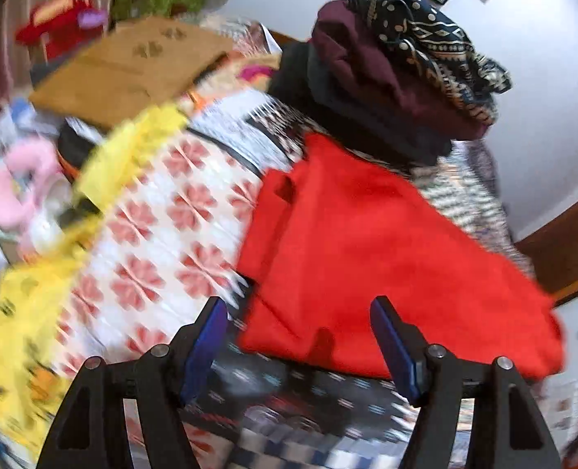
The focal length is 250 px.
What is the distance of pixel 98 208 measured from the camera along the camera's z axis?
0.207m

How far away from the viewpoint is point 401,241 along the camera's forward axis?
0.228 metres

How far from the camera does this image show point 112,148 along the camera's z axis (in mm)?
230

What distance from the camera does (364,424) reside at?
12.0cm

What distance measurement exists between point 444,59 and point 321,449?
344 millimetres

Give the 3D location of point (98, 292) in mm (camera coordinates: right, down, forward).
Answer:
(-139, 42, 140)

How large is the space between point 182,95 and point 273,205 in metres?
0.358

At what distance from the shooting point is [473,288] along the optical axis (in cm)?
23.0

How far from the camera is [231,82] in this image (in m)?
0.399

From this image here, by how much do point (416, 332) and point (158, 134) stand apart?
0.281m

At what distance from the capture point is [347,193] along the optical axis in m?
0.231

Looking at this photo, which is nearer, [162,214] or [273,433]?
[273,433]

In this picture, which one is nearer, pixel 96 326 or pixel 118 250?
pixel 96 326

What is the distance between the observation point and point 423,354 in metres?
0.068

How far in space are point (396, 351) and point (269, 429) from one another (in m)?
0.097

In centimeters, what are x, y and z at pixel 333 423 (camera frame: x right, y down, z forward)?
(2.6, 11.6, 12.0)

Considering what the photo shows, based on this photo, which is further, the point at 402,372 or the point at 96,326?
the point at 96,326

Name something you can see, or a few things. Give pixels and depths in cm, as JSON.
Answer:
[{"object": "patterned bedspread", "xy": [298, 443], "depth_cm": 10.9}, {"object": "red garment", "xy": [380, 259], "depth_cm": 21.0}, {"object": "cardboard box", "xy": [134, 66], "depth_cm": 36.5}]
